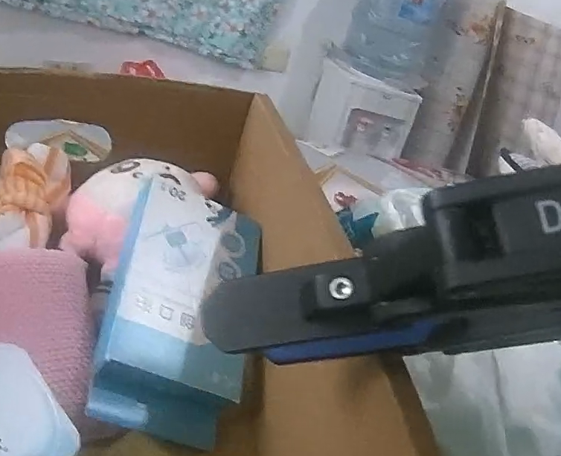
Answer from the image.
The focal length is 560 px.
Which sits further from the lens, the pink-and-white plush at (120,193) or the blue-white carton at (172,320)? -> the pink-and-white plush
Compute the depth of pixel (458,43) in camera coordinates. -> approx. 70.6 in
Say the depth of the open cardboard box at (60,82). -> approx. 15.1 in
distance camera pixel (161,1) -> approx. 66.9 in
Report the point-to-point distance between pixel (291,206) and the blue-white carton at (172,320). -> approx. 3.4 in
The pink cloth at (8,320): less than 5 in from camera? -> no
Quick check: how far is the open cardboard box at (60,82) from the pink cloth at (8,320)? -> approx. 8.0 in
